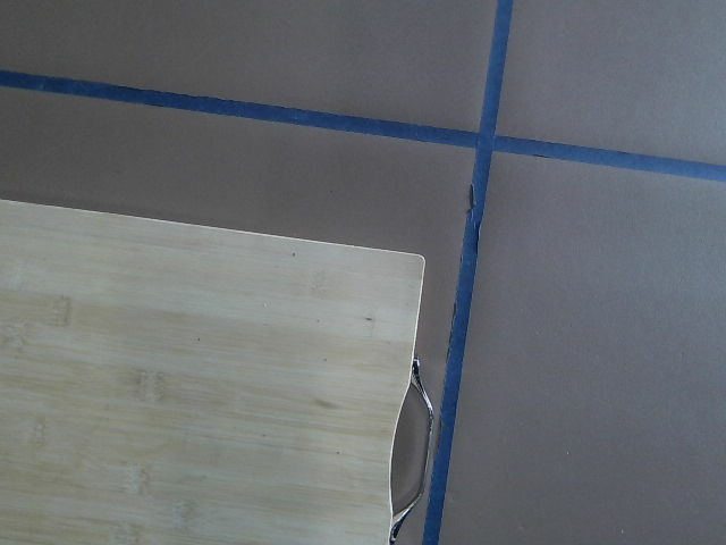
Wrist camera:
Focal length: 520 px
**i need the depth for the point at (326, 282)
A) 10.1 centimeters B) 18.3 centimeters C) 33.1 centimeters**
C

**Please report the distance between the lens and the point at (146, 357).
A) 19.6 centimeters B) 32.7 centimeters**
B

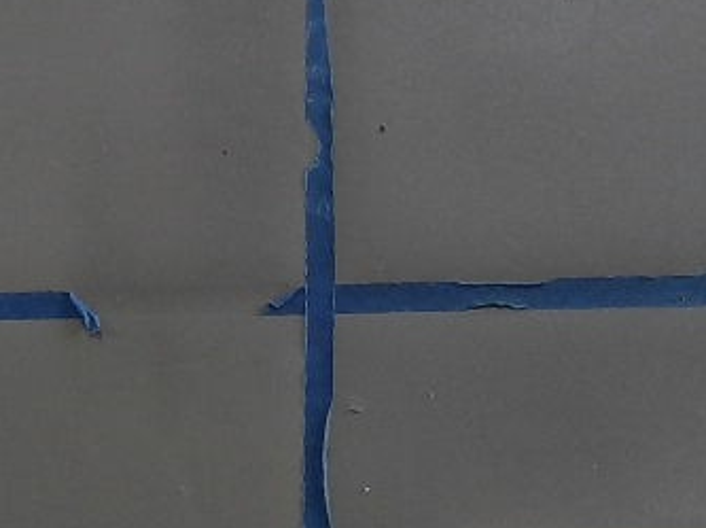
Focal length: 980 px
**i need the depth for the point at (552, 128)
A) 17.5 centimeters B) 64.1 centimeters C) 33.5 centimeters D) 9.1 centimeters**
C

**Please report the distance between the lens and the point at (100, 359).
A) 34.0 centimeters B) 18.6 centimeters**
A

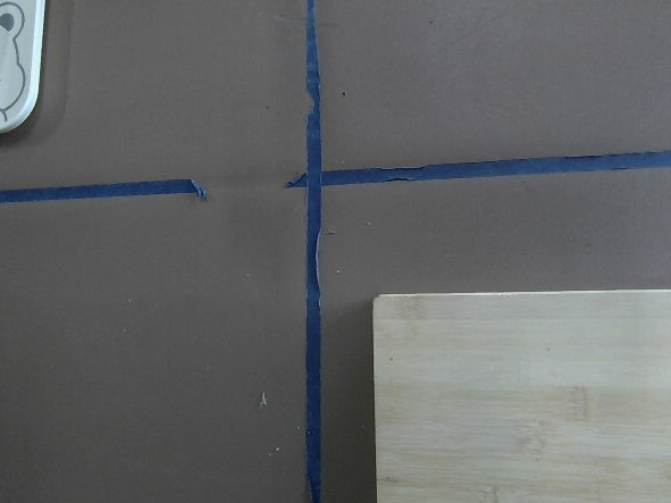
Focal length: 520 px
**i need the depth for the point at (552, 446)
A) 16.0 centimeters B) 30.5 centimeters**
B

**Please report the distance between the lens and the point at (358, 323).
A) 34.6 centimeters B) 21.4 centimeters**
A

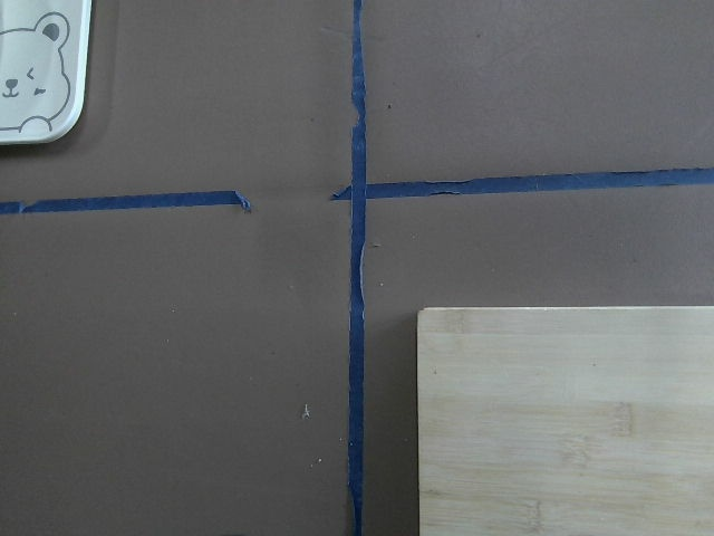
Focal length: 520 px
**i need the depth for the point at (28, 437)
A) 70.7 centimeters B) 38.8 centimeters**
B

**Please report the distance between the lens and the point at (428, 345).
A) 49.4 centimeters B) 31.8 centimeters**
B

